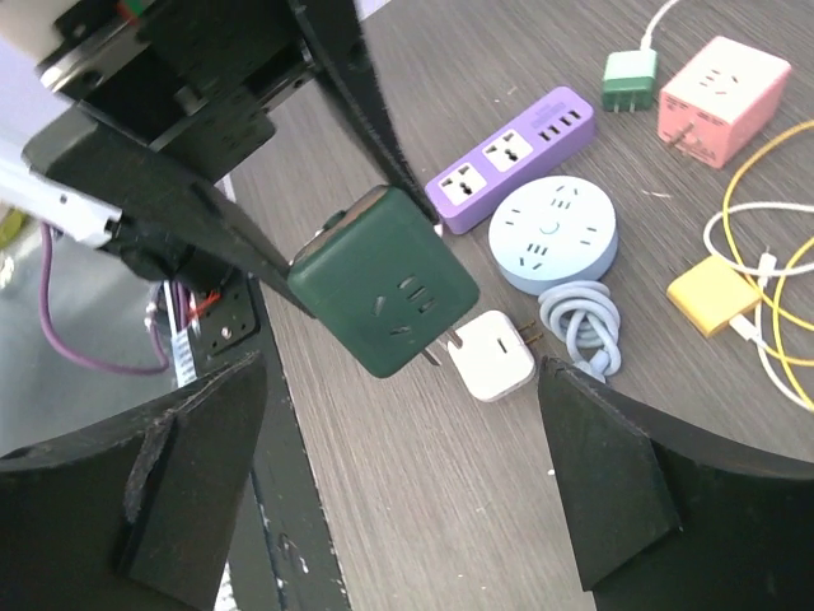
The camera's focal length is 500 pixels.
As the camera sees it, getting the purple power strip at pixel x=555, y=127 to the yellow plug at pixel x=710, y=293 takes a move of 80 mm right, 146 mm down and 92 mm back.
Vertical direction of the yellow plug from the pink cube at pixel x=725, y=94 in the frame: down
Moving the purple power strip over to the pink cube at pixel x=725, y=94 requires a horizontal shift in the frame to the right.
